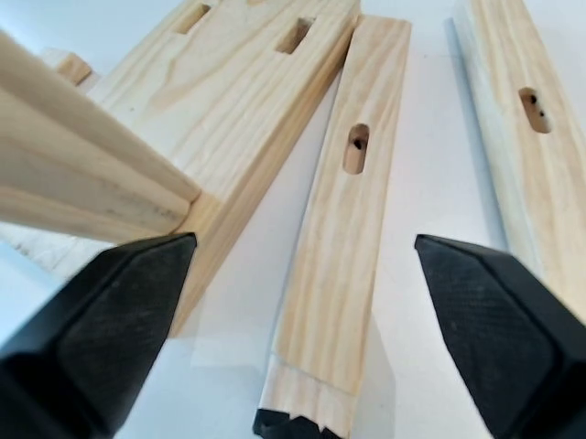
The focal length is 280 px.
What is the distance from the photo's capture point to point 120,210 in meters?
0.09

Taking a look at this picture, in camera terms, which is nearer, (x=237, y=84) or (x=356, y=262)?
(x=356, y=262)

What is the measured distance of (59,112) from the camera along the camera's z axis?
0.217 ft

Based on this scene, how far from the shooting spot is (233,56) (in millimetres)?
172

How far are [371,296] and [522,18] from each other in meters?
0.21

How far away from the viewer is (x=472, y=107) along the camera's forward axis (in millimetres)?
167

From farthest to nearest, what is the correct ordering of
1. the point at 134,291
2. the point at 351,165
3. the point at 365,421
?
the point at 351,165
the point at 365,421
the point at 134,291

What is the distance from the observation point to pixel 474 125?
6.33 inches

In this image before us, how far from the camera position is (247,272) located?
143mm

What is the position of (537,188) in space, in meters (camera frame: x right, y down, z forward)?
(0.107, -0.019, 0.124)

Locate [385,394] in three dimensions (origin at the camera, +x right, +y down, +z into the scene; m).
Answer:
(0.036, 0.066, 0.114)

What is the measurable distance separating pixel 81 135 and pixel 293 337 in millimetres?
93

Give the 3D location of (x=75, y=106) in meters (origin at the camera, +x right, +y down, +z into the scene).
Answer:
(-0.056, -0.031, 0.069)

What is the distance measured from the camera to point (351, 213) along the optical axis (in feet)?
0.42

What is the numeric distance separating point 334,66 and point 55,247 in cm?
18.7

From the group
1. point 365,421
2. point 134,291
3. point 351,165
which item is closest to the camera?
point 134,291

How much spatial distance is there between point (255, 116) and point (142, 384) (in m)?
0.13

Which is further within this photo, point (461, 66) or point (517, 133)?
point (461, 66)

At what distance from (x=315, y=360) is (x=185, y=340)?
0.216ft

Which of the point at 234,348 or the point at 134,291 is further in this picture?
the point at 234,348

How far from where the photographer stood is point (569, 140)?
0.13 metres

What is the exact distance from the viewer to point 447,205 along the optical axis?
0.462 ft

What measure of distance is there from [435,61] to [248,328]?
204mm
